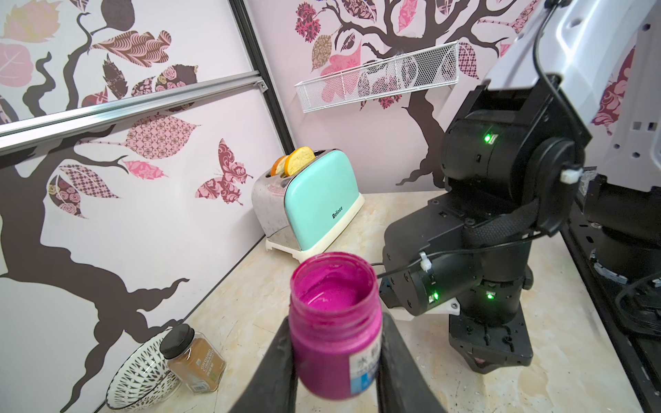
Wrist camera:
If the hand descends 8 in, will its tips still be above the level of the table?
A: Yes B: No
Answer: A
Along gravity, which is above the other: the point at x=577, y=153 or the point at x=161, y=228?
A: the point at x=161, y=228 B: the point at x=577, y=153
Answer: B
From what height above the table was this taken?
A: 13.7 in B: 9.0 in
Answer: A
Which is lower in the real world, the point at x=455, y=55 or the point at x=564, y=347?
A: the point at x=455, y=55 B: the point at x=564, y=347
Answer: B
